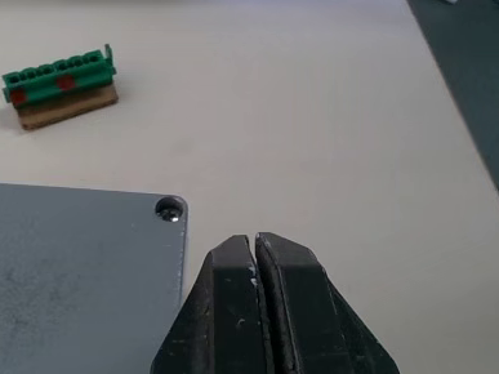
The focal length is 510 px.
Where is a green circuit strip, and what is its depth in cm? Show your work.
Location: (32, 85)
Endpoints: (4, 94), (112, 63)
Size in the image = sqrt((112 - 4)^2 + (94 - 63)^2) = 112 px
Physical size: about 4.5 cm
Depth = focal length * physical size / size in the image = 510 * 4.5 / 112 = 20.5 cm
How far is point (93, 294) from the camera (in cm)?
11.4
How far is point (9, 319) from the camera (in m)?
0.11
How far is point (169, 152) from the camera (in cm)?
20.5
